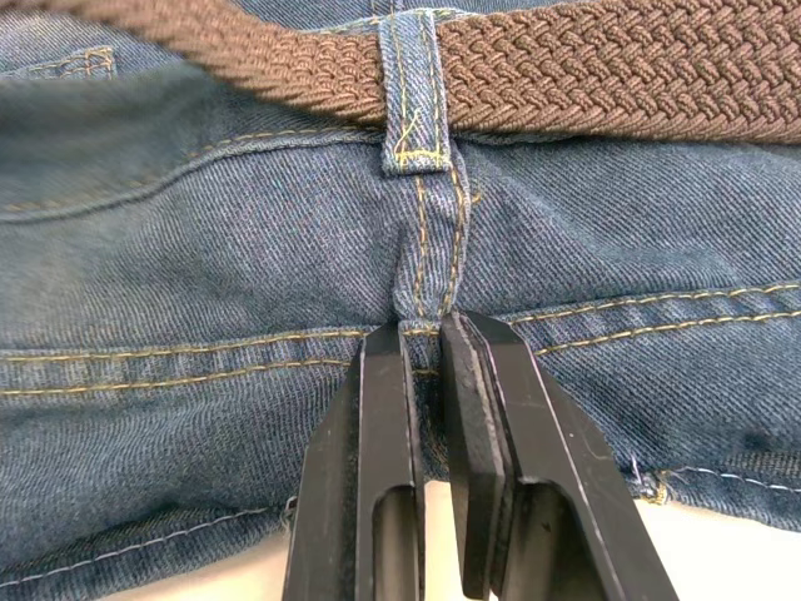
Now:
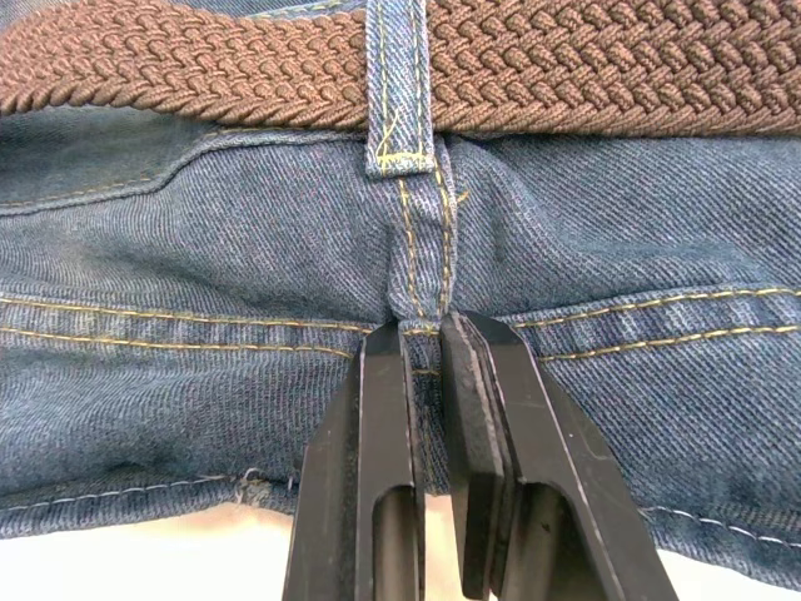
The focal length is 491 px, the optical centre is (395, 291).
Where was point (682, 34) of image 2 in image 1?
moved
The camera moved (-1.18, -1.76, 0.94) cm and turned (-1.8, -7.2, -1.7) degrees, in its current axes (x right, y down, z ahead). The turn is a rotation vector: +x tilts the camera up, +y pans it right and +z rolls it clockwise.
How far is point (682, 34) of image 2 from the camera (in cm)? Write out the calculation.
In image 1: it moved, so can't triangulate
Depth by eye ~ 9.0 cm
